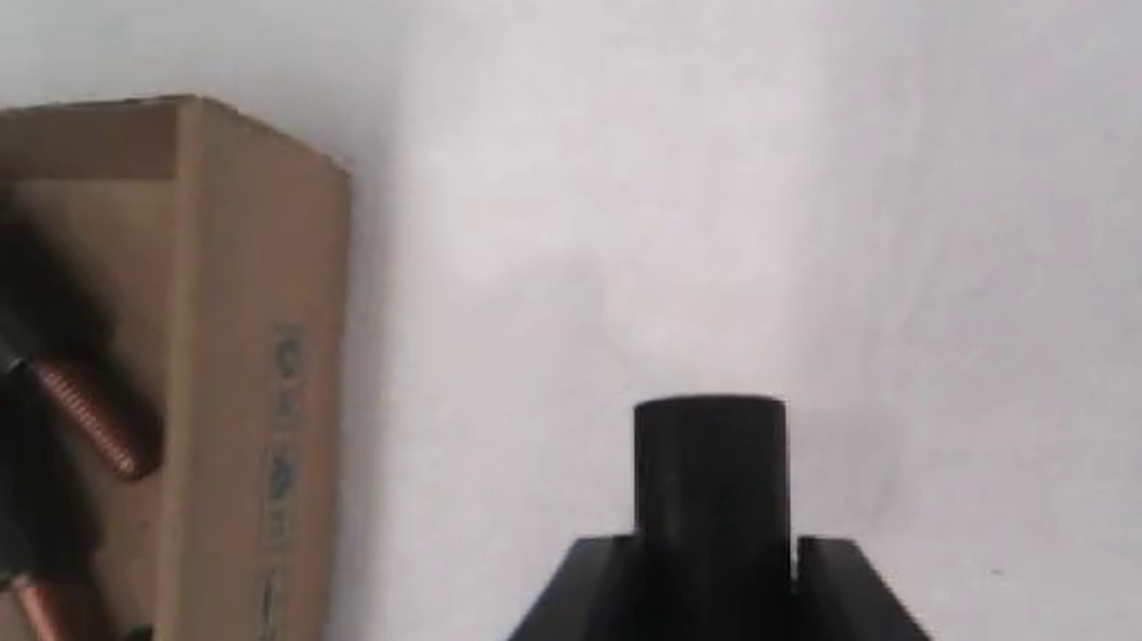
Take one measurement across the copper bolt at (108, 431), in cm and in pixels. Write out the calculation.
Real span: about 2.9 cm
Edges: (50, 361), (145, 475)
Apparent span = sqrt((145 - 50)^2 + (475 - 361)^2) = 148 px
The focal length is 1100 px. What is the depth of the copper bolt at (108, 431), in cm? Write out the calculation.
Distance from the camera = focal length * real span / apparent span = 1100 * 2.9 / 148 = 21.6 cm
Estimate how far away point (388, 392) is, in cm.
20.6
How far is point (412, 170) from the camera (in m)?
0.208
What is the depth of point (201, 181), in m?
0.165
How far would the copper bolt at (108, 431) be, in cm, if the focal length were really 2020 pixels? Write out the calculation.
Distance from the camera = focal length * real span / apparent span = 2020 * 2.9 / 148 = 39.6 cm
